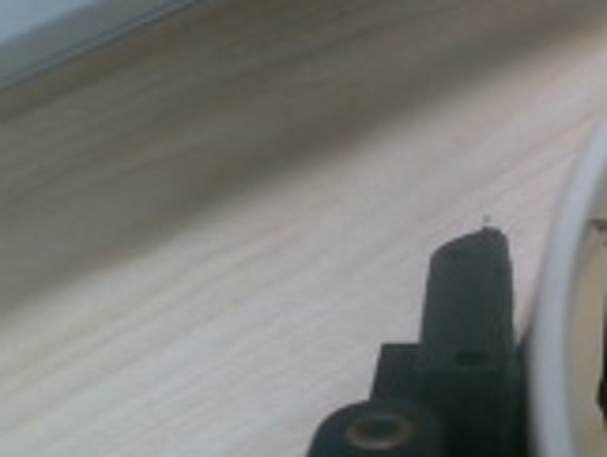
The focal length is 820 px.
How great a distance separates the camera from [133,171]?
0.17 m

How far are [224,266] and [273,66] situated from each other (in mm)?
45

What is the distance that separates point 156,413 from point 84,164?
2.10 inches

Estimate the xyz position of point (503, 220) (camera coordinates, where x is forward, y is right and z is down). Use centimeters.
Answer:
(15.9, 4.0, -0.2)

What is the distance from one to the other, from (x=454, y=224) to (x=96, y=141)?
0.245ft

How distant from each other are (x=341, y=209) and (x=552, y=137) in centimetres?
4.6

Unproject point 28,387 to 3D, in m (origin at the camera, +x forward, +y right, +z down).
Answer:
(0.162, -0.049, 0.029)

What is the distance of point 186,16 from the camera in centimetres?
18.6

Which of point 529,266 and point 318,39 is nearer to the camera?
point 529,266

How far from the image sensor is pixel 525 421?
0.08 meters

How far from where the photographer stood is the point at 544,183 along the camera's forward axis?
6.30 inches

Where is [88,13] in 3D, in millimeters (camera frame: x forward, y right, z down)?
(174, -41, -42)

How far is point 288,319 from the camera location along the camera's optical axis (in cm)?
15.9

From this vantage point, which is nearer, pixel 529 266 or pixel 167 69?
pixel 529 266

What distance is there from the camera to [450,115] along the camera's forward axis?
16.8 centimetres

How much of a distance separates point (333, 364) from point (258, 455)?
21mm

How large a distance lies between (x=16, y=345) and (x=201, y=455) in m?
0.04

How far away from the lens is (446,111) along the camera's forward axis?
0.554 ft

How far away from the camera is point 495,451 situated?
75 millimetres

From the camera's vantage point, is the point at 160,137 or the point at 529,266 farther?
the point at 160,137

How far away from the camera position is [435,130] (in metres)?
0.17
